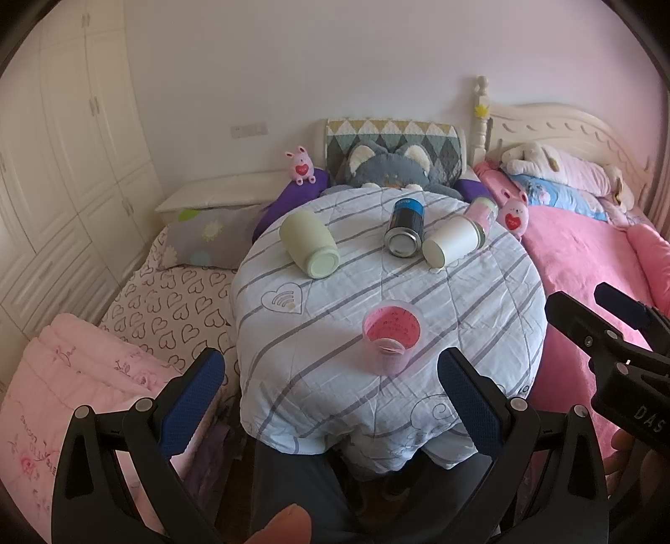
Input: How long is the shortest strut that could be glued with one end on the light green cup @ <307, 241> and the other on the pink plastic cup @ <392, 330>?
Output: ~5 in
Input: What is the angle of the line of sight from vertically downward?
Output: ~48 degrees
